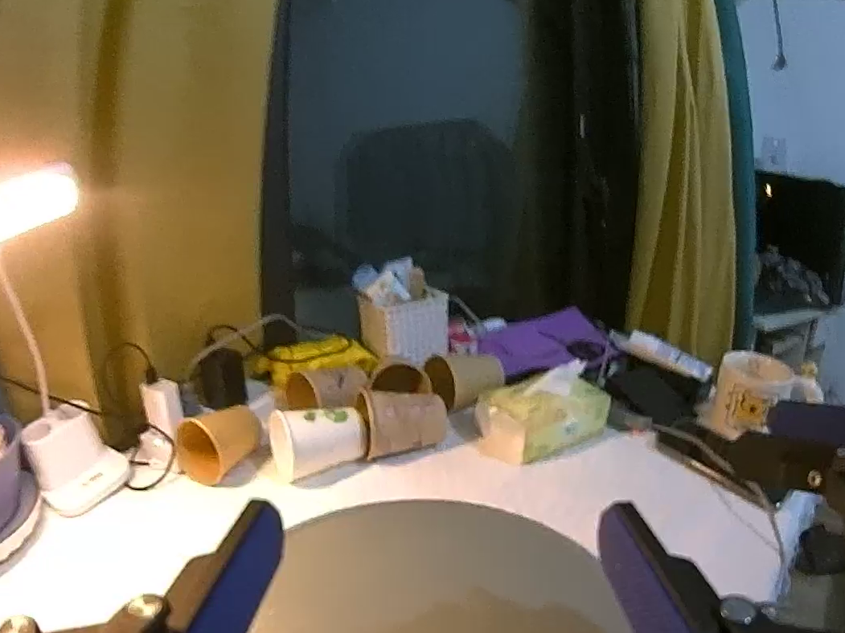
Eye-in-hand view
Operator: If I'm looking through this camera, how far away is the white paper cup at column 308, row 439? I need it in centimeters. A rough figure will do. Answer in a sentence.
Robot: The white paper cup at column 308, row 439 lies at roughly 44 cm from the camera.
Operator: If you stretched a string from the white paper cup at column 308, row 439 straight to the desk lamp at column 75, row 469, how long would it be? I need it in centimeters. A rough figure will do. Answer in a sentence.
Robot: The 3D distance between the white paper cup at column 308, row 439 and the desk lamp at column 75, row 469 comes to 26 cm.
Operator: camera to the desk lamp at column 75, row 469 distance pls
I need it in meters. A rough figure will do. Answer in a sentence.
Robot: The distance from the camera to the desk lamp at column 75, row 469 is 0.41 m.
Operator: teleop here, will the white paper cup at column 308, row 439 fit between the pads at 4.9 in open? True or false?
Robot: True.
